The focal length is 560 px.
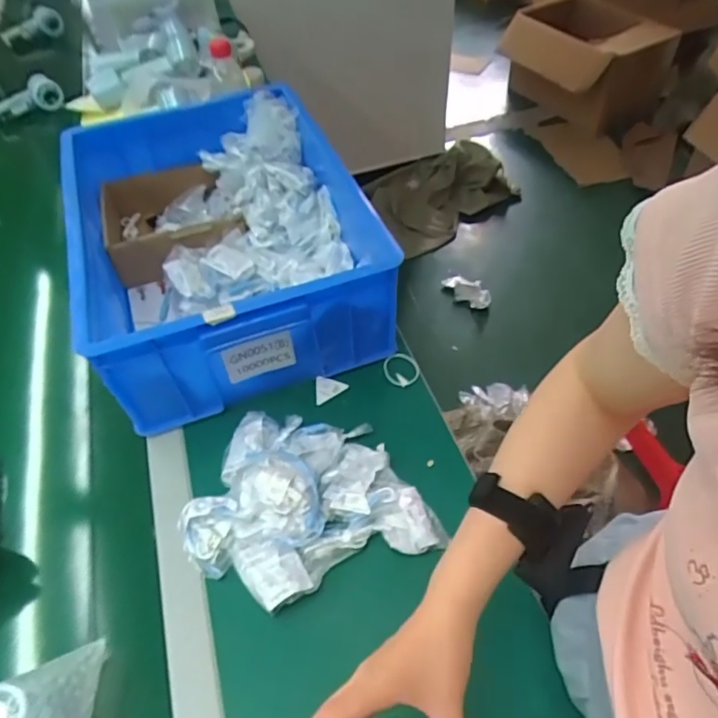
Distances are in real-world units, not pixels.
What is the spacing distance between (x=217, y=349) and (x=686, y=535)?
456mm

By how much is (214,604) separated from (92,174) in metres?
0.630

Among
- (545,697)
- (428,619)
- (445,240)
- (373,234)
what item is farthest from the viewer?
(445,240)

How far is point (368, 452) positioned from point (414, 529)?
9.4 centimetres

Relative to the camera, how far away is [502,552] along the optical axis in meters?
0.389

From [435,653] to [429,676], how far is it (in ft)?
0.045

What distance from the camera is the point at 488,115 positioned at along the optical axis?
2.676 meters

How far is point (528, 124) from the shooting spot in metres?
2.576

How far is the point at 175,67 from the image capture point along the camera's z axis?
0.995m

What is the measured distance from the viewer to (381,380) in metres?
0.694

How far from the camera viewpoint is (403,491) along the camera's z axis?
0.584 meters

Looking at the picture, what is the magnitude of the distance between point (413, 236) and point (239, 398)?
1.471m

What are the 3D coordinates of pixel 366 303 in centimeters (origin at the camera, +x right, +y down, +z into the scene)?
(0.8, -6.3, 63.8)

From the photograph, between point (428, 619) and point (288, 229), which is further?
point (288, 229)

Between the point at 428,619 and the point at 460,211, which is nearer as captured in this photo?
the point at 428,619

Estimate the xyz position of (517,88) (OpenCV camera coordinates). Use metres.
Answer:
(0.731, -1.252, 2.581)

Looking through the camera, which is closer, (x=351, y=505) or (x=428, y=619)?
(x=428, y=619)

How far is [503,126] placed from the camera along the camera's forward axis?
2609mm

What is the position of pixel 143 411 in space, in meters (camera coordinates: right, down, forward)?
(-0.243, 0.059, 0.629)

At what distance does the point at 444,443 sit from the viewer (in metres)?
0.638

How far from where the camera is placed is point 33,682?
45.4 centimetres

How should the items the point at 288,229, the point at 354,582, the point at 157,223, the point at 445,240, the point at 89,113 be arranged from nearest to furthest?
the point at 354,582
the point at 288,229
the point at 157,223
the point at 89,113
the point at 445,240

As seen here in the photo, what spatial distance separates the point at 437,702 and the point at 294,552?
230mm
